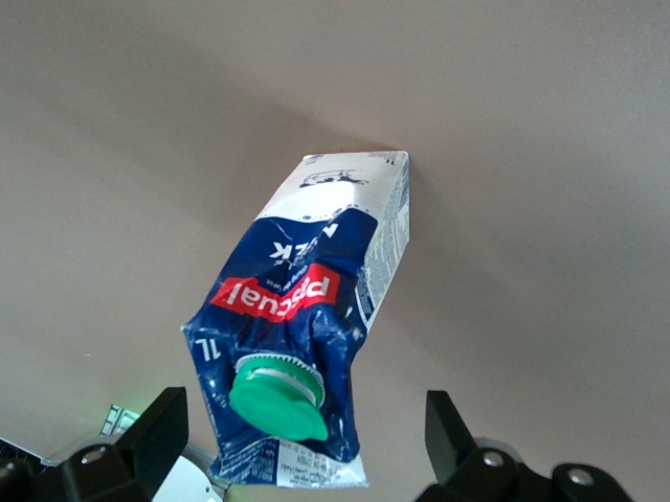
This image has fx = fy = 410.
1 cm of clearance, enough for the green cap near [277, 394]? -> no
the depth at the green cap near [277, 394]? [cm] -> about 12.4 cm
